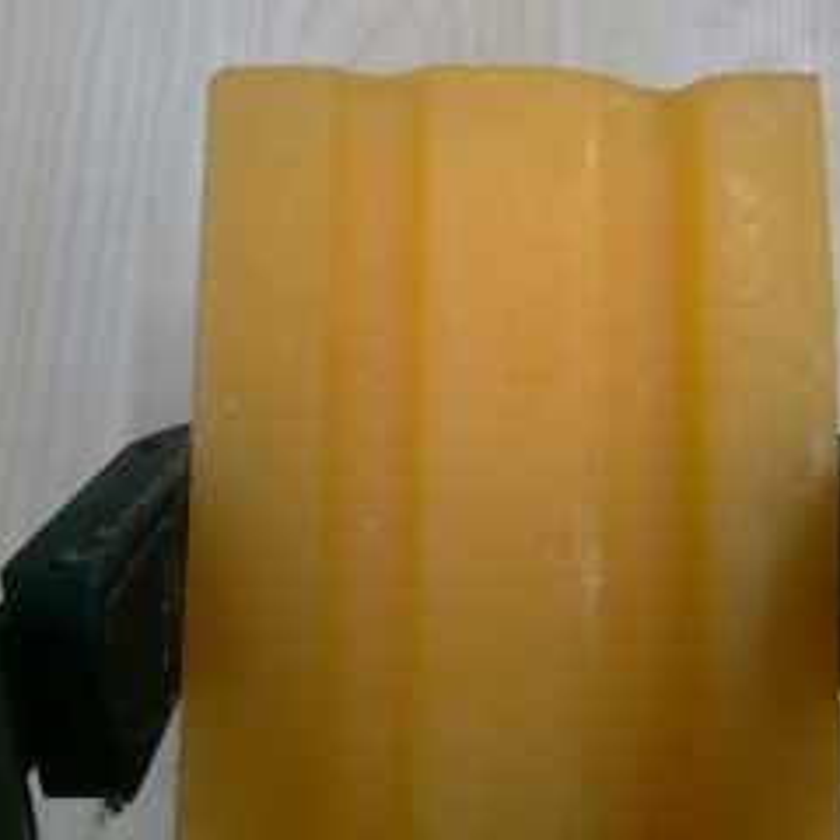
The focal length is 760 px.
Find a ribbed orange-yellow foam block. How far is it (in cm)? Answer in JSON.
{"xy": [512, 586], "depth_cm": 7.1}
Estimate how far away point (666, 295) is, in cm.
7.5
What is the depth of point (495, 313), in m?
0.073
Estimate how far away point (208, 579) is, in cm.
7.4
